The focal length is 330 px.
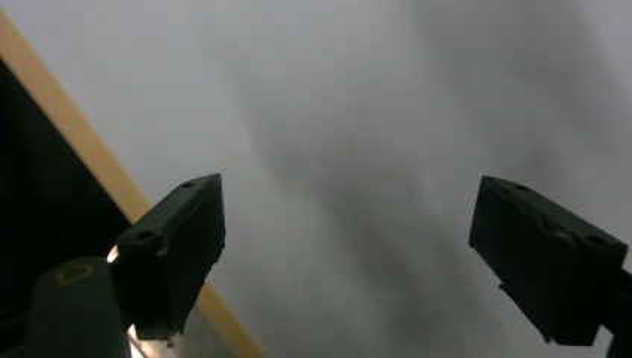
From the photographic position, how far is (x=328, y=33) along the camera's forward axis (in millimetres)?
123

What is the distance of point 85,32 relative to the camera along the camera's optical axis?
13.6cm

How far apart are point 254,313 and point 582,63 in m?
0.171

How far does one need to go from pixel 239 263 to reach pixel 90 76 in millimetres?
106

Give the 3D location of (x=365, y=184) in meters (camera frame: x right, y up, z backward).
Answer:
(0.021, -0.002, -0.135)

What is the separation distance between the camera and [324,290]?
0.495 ft

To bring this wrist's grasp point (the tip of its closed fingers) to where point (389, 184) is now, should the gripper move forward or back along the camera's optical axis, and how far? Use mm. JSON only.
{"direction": "forward", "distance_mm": 22}

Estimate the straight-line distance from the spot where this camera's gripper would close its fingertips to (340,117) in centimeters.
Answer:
3.6

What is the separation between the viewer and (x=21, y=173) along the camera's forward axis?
184 millimetres

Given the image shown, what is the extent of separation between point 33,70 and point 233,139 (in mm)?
96

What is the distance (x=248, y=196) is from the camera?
0.474ft

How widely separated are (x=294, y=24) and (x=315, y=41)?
0.033 ft

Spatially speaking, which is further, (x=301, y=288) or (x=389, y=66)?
(x=301, y=288)

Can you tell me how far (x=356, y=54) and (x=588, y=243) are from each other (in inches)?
3.68

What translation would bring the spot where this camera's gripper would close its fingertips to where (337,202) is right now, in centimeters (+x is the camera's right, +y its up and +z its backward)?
(0.1, -0.3, -2.7)

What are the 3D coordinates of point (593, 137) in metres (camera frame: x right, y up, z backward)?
(0.103, 0.015, -0.119)

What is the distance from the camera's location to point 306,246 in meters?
0.147

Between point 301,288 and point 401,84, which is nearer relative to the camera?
point 401,84

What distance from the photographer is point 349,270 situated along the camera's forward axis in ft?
0.481

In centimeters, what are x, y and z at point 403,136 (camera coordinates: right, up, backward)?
(3.5, 1.7, -12.9)

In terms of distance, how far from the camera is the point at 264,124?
5.33 inches

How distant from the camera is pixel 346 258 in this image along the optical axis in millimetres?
145

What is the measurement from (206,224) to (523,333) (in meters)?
0.145

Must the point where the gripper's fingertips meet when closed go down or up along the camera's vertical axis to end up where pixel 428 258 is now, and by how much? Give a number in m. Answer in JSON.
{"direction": "down", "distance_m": 0.028}
